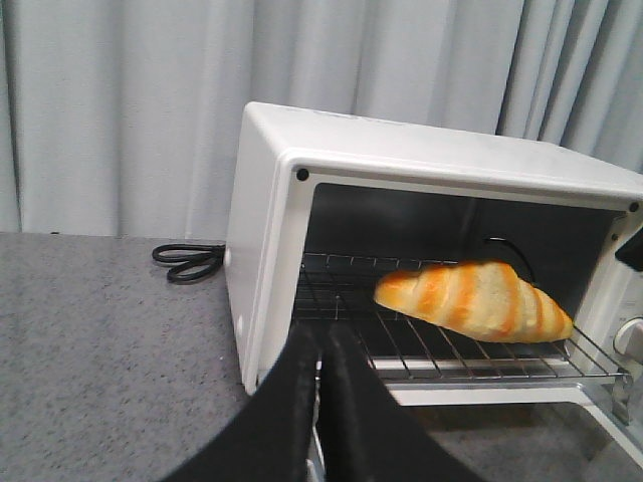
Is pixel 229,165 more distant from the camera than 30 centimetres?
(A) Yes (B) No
(A)
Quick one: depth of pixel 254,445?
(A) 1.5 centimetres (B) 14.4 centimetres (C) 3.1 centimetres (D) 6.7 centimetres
(D)
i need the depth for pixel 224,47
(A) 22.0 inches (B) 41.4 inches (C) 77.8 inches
(A)
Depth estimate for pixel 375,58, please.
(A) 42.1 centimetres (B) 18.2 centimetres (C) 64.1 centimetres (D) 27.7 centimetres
(C)
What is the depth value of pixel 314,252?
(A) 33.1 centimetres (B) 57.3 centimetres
(B)
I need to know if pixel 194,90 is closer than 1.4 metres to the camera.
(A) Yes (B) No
(A)
